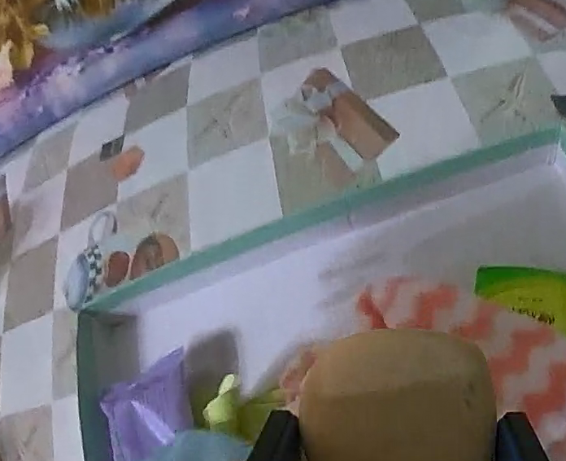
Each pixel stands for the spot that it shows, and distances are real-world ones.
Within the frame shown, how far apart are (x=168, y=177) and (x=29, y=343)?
0.525 ft

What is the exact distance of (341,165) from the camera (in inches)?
11.86

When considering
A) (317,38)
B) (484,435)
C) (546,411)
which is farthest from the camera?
(317,38)

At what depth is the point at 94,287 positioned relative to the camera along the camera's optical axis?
33.0cm

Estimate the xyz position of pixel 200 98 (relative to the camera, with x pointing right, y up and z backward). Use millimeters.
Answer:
(-68, 104, -386)

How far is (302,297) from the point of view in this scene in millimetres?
262

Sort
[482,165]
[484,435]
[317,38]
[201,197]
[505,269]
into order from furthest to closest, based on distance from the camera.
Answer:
[317,38], [201,197], [482,165], [505,269], [484,435]

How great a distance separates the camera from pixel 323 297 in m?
0.258

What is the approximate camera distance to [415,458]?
0.331 ft

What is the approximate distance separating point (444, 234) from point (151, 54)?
1.054 ft

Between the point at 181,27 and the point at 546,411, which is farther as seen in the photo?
the point at 181,27

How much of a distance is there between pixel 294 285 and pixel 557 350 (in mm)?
152

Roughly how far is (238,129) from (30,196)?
0.715 feet

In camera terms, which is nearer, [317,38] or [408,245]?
[408,245]

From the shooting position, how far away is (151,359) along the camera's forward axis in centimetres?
27.9

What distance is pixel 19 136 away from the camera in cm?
47.3

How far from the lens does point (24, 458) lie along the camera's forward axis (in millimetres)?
287

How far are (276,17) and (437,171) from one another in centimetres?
24.8

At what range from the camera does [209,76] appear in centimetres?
40.0

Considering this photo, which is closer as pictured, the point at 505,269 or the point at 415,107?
the point at 505,269

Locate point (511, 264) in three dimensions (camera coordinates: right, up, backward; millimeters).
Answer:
(113, -16, -229)

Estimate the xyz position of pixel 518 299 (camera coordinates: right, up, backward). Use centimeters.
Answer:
(9.8, -2.8, -19.1)

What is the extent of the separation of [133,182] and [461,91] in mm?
240
